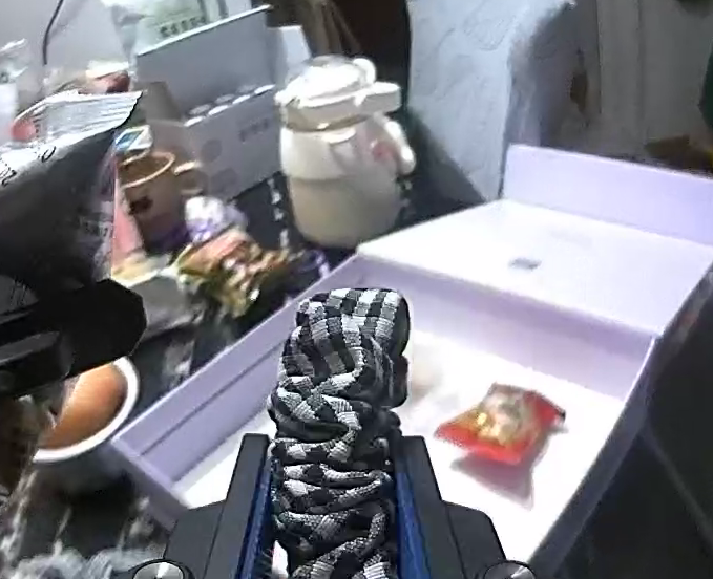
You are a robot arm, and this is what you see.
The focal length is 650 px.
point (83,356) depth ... 136 mm.
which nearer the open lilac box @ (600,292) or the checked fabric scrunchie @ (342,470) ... The checked fabric scrunchie.
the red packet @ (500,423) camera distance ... 334 mm.
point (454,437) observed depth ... 340 mm.
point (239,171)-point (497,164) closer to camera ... Point (497,164).
